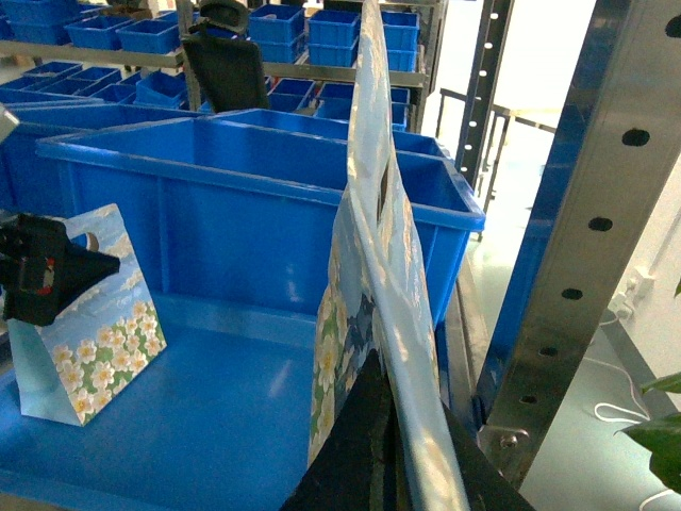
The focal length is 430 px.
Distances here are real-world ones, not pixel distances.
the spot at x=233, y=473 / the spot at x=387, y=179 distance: 0.293 m.
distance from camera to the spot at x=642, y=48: 0.195 m.
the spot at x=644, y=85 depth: 0.202 m.
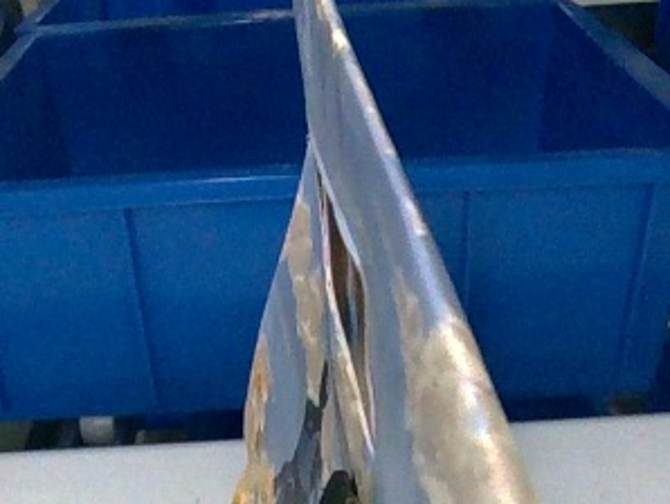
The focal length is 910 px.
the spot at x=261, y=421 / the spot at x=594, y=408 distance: 0.413 m.
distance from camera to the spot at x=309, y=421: 0.148 m.
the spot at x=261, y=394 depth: 0.237 m.
